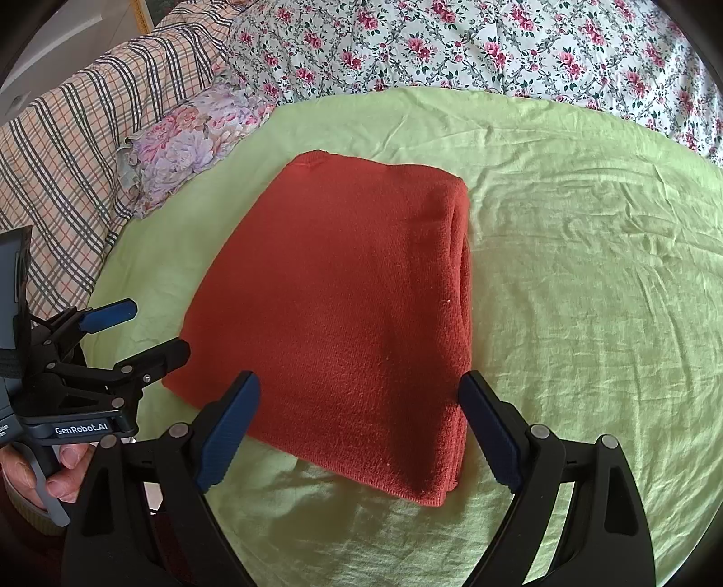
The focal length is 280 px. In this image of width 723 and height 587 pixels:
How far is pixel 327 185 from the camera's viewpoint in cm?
28.4

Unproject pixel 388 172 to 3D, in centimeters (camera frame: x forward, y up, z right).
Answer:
(28.1, 14.0, 3.0)

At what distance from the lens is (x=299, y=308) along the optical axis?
0.193 metres

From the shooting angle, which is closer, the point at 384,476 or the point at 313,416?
the point at 384,476

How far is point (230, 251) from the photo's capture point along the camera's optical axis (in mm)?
248

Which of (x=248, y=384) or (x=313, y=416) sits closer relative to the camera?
(x=248, y=384)

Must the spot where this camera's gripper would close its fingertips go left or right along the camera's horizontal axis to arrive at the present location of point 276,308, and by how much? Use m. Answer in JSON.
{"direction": "left", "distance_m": 0.062}

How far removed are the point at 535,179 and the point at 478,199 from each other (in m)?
0.089

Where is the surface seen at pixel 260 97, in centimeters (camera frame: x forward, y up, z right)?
(57.8, 55.4, -27.2)

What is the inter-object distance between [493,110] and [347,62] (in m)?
0.325

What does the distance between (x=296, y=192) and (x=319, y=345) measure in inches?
7.52

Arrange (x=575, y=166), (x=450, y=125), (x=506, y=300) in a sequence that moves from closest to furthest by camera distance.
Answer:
(x=506, y=300), (x=575, y=166), (x=450, y=125)

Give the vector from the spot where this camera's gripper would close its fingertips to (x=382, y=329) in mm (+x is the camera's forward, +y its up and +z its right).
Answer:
(41, 19, 12)

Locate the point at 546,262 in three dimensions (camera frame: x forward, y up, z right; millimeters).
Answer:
(194, 32, 154)

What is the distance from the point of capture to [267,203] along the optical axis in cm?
28.3

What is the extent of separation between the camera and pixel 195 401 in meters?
0.179

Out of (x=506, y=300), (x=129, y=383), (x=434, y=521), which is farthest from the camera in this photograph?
(x=506, y=300)

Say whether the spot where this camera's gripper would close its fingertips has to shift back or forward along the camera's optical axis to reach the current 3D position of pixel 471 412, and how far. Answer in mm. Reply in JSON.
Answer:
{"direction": "back", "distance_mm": 30}

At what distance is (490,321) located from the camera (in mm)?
178

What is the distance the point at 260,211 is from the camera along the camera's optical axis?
0.909 ft

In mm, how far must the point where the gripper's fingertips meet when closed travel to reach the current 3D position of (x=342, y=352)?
41

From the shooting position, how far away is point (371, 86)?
1.575ft

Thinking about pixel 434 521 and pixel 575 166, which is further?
pixel 575 166

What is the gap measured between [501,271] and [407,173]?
0.143 metres

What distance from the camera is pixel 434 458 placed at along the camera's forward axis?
11.5 centimetres

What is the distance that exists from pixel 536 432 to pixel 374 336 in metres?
0.113

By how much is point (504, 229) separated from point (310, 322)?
0.647ft
